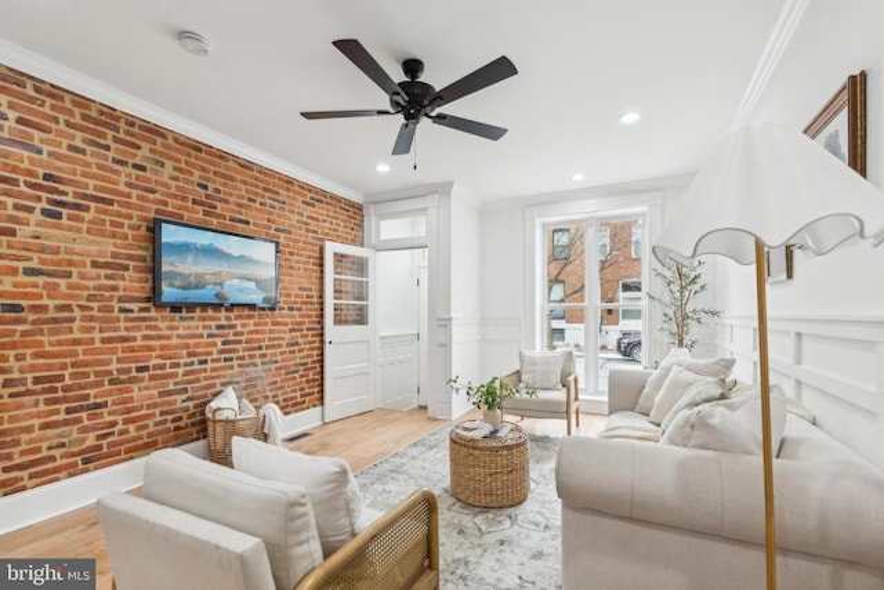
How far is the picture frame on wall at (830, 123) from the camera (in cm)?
151.5
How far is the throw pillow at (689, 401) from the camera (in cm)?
185.6
